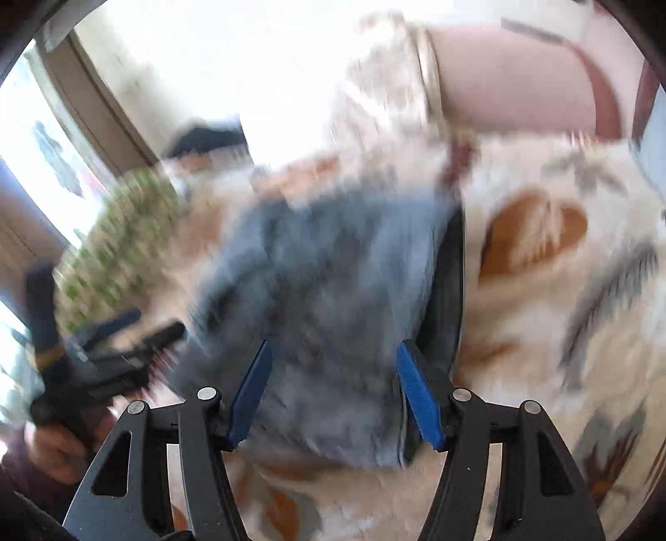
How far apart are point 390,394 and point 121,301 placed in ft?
1.586

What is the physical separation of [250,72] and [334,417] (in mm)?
629

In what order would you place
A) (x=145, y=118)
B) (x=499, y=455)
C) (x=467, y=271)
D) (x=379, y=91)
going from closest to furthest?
(x=499, y=455), (x=467, y=271), (x=379, y=91), (x=145, y=118)

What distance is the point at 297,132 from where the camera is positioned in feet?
1.252

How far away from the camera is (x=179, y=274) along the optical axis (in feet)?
1.129

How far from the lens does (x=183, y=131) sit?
0.652 m

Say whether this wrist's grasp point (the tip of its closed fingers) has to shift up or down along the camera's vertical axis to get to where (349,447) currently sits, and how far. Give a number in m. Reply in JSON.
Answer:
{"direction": "down", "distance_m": 0.064}

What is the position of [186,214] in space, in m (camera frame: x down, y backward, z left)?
(-0.143, -0.497, 0.325)

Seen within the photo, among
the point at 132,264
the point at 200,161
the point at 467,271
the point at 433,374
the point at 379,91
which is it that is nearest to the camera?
the point at 433,374

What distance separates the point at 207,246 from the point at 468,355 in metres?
0.385

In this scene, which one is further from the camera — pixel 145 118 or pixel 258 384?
pixel 145 118

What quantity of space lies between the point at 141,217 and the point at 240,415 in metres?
0.553

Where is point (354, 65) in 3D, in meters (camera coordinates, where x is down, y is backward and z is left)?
(-0.347, -0.311, -0.038)

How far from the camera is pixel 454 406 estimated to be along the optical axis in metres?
0.066

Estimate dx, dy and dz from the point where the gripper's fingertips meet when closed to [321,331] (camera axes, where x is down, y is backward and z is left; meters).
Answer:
(-0.001, -0.036, 0.007)

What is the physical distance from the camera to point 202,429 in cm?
5.5

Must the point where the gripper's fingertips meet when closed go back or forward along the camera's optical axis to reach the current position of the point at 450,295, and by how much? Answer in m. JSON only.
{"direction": "forward", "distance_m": 0.031}

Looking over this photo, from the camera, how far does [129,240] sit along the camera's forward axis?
15.82 inches

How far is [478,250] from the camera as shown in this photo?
0.209 metres

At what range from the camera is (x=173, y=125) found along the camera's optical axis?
84.5cm

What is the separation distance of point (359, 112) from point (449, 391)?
396 millimetres

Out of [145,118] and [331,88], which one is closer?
[331,88]

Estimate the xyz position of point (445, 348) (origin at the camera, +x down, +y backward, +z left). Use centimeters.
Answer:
(4.7, -15.4, -7.6)

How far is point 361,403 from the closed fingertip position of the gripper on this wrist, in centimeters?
4.3

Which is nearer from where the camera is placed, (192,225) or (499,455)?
(499,455)

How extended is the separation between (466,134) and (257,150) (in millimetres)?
393

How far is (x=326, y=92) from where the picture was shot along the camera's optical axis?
327 millimetres
